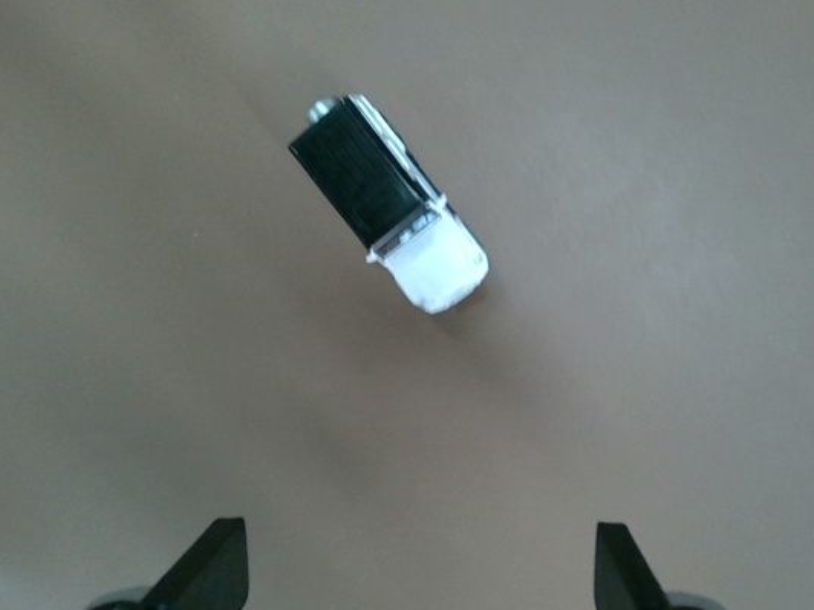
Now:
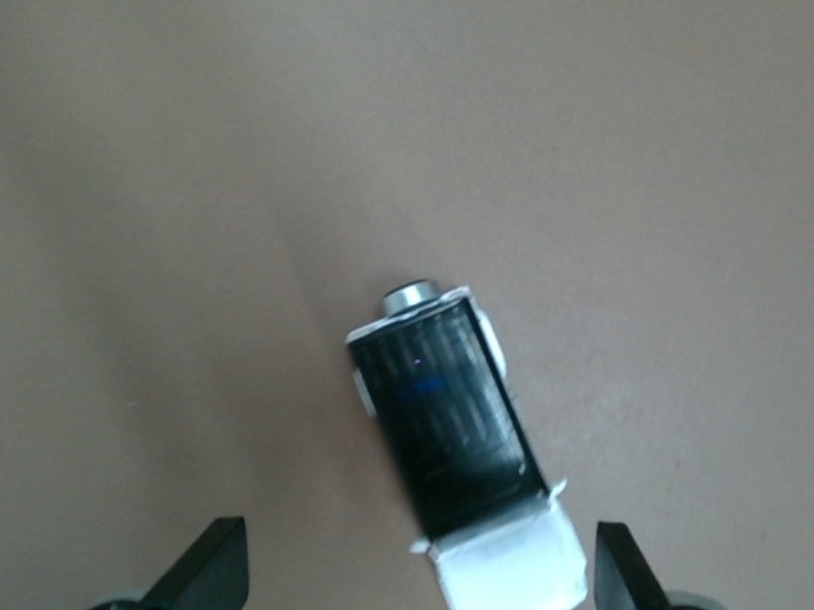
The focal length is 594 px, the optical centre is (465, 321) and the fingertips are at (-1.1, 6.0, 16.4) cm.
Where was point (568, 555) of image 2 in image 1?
[465, 244]
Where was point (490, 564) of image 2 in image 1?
[418, 261]
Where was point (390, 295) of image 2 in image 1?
[313, 114]
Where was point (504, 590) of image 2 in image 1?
[432, 275]
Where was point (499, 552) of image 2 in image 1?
[420, 251]
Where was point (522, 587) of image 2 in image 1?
[443, 271]
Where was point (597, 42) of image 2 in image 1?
out of view
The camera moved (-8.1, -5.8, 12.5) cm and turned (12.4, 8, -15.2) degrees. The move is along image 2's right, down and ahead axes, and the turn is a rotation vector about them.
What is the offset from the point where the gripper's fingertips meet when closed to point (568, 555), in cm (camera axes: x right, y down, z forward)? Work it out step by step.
Match in image 1: (465, 244)
Lens distortion: small
Corrected for the turn = (465, 244) rotated by (-12.4, -8, 15.2) degrees = (386, 363)
Parallax in y = 363 - 555 = -192 px
Pixels from centre = 363 - 321 = 42 px
Depth = (focal length * move down - pixels from centre * move ahead) / parallax = (594 * (-5.8) - 42 * 12.5) / (-192) = (-3445.2 - 525) / (-192) = -3970.2 / (-192) = 20.7 cm
Right of the camera = (x - centre x) * depth / focal length = (568 - 465) * 20.7 / 594 = 3.6 cm
Down from the camera = (y - centre y) * depth / focal length = (555 - 321) * 20.7 / 594 = 8.2 cm
From the fingertips = (right, down, depth) - fingertips = (3.6, 8.2, 20.7) - (-1.1, 6.0, 16.4) = (4.7, 2.2, 4.3) cm
If I closed now, would that point be between the fingertips? no
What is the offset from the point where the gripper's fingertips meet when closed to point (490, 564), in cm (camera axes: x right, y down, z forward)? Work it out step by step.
Match in image 1: (418, 261)
Lens distortion: small
Corrected for the turn = (418, 261) rotated by (-12.4, -8, 15.2) degrees = (334, 367)
Parallax in y = 367 - 564 = -197 px
Pixels from centre = 367 - 321 = 46 px
Depth = (focal length * move down - pixels from centre * move ahead) / parallax = (594 * (-5.8) - 46 * 12.5) / (-197) = (-3445.2 - 575) / (-197) = -4020.2 / (-197) = 20.4 cm
Right of the camera = (x - centre x) * depth / focal length = (490 - 465) * 20.4 / 594 = 0.9 cm
Down from the camera = (y - centre y) * depth / focal length = (564 - 321) * 20.4 / 594 = 8.3 cm
From the fingertips = (right, down, depth) - fingertips = (0.9, 8.3, 20.4) - (-1.1, 6.0, 16.4) = (2.0, 2.3, 4.0) cm
If I closed now, would that point be between the fingertips? no
